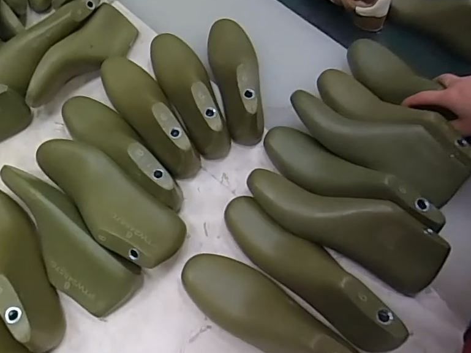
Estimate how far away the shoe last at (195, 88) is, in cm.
57.3
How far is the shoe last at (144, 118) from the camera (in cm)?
55.5
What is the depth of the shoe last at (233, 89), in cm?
59.0
